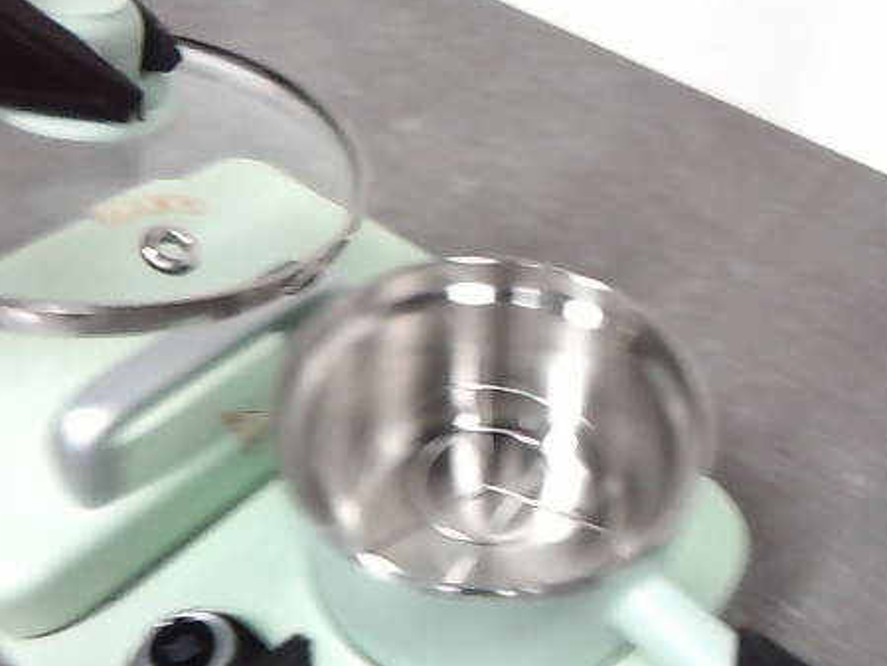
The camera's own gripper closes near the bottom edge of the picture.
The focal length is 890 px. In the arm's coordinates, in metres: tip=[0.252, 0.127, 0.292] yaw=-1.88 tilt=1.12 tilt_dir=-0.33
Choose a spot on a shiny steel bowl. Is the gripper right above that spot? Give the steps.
Shiny steel bowl: at (496, 441)
Going straight down, the gripper lands: below the image
Error right in the image ≈ -0.005 m
Error up in the image ≈ 0.199 m
Image right, in the arm's axes = (cos(yaw), sin(yaw)) = (cos(-1.88), sin(-1.88)) = (-0.304, -0.953)
Image up, in the arm's axes = (-sin(yaw), cos(yaw)) = (0.953, -0.304)
Move = error right × image right + error up × image up = -0.005 × (-0.304, -0.953) + 0.199 × (0.953, -0.304) = (0.191, -0.056) m
New position = tip + move = (0.252, 0.127) + (0.191, -0.056) = (0.443, 0.071) m
Distance to move = √(0.191² + (-0.056)²) = 0.199 m
Lined up (within 0.02 m)? 0.199 ≥ 0.02, so no
